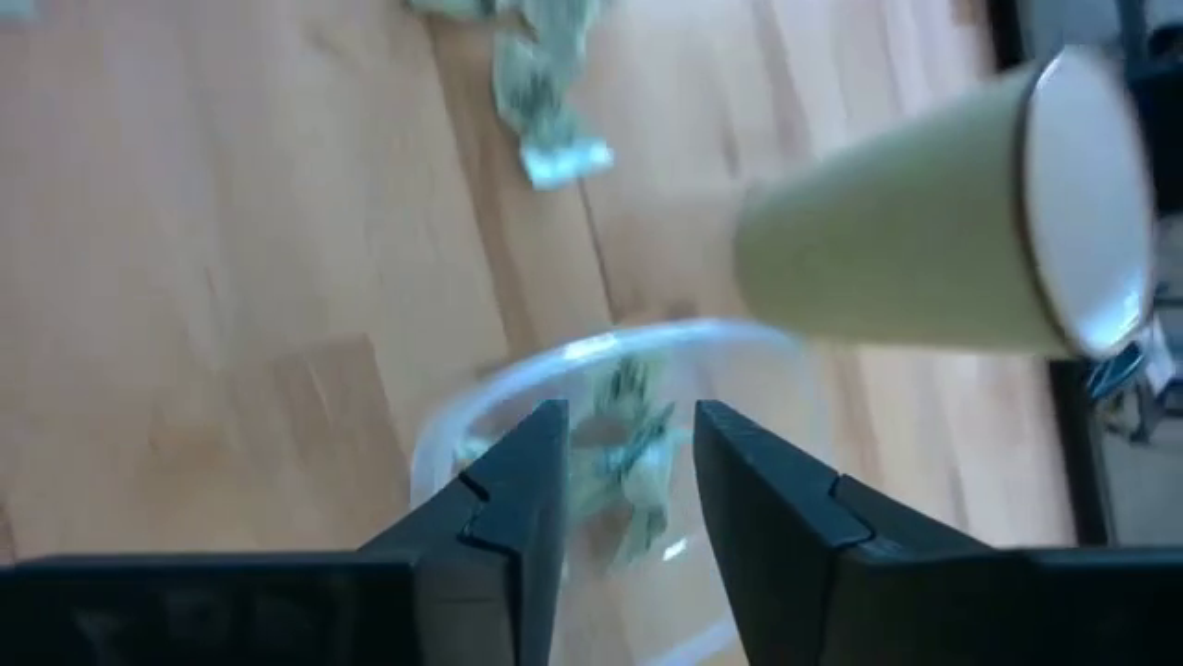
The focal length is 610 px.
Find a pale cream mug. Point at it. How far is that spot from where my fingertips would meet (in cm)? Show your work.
Where the fingertips would meet: at (645, 432), depth ≈ 10.9 cm
Pale cream mug: at (958, 237), depth ≈ 18.1 cm
Ahead = object depth − fingertip depth = 18.1 − 10.9 = 7.2 cm
Right of the fingertips ≈ 10.2 cm
Down from the fingertips ≈ -4.6 cm
Distance = √(ahead² + right² + down²) = √(7.2² + 10.2² + (-4.6)²) = 13.3 cm
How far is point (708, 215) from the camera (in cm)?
25.7
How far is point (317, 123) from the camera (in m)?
0.175
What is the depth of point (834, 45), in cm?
31.1
